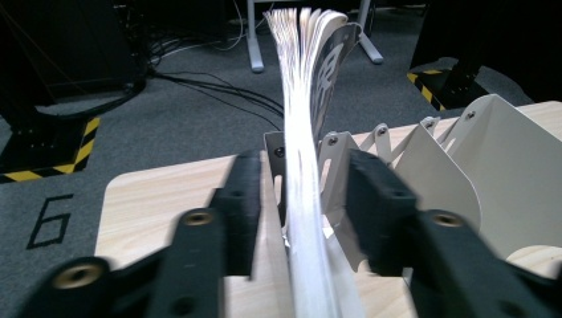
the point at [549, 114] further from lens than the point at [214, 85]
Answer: nope
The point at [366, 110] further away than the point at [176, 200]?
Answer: yep
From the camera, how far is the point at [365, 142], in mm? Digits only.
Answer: 270
